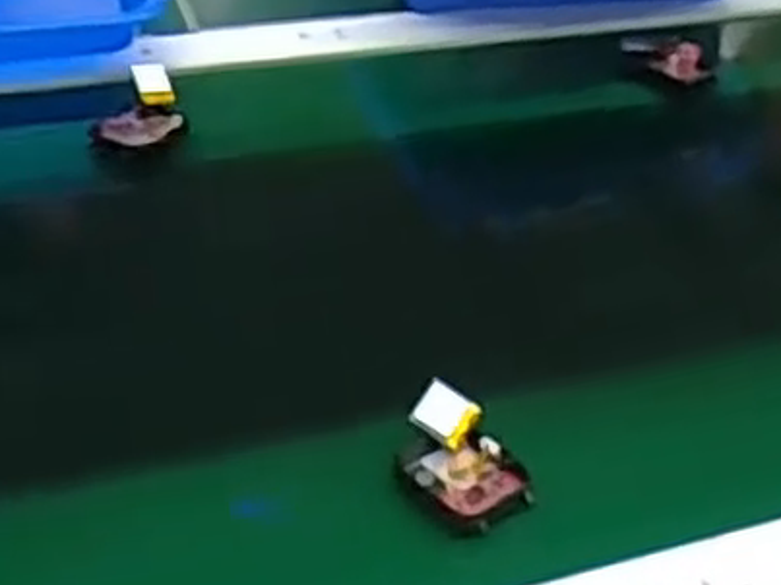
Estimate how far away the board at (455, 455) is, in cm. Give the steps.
Opposite edges: (434, 377), (526, 508)
True span ~ 5.8 cm
Span in pixels = sqrt((526 - 434)**2 + (508 - 377)**2) = 160 px
Focal length ~ 1280 px
Distance from the camera = focal length * true span / span in pixels = 1280 * 5.8 / 160 = 46.4 cm
